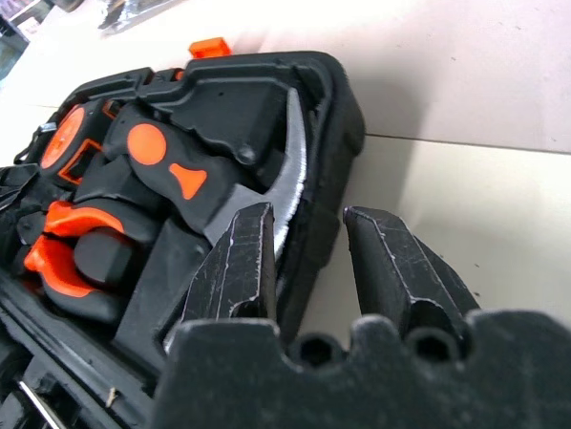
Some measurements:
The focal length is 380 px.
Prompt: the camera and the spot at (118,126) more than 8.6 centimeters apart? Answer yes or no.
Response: Yes.

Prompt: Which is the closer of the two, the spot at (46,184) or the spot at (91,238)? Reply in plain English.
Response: The spot at (91,238) is nearer.

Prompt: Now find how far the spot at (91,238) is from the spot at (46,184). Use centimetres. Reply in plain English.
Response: Around 8.8 centimeters, point to point.

